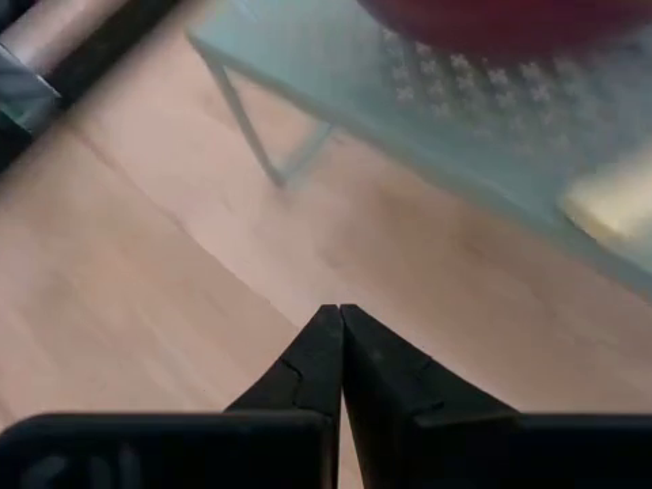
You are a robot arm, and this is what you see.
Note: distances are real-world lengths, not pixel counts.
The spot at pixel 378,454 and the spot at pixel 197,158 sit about 35.0 cm from each other.
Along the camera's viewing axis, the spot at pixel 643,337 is 26.6 cm out.
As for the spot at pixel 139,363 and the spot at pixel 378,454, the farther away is the spot at pixel 139,363.
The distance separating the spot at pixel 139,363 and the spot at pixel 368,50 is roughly 26.0 cm.
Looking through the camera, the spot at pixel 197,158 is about 38.1 cm away.
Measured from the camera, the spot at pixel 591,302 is 27.9 cm away.
